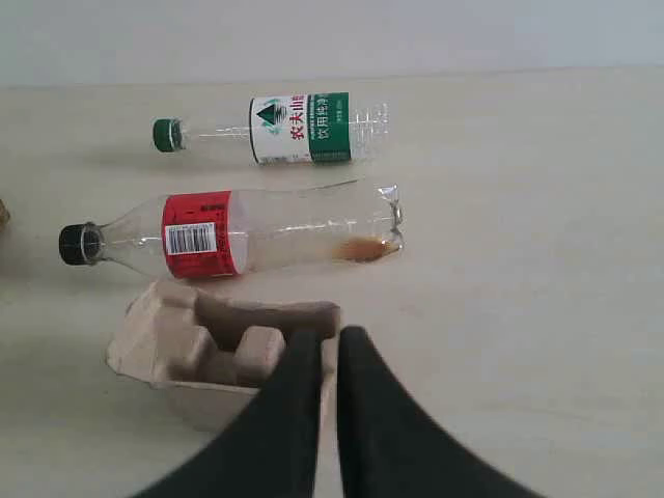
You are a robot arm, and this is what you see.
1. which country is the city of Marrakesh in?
Marrakesh is in Morocco.
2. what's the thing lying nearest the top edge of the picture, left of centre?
Clear plastic bottle with a green cap
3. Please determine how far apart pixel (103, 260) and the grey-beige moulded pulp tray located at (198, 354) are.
0.146 m
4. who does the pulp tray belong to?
Can't tell who owns it from the photo.
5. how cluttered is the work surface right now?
Not very cluttered. The items are grouped on the left and middle of a pale surface, and the right side is clear. The dark gripper fingers reach in from the bottom.
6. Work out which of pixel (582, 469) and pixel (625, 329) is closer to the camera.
Pixel (582, 469)
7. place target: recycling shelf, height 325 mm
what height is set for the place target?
The place target height is set to 325 mm.
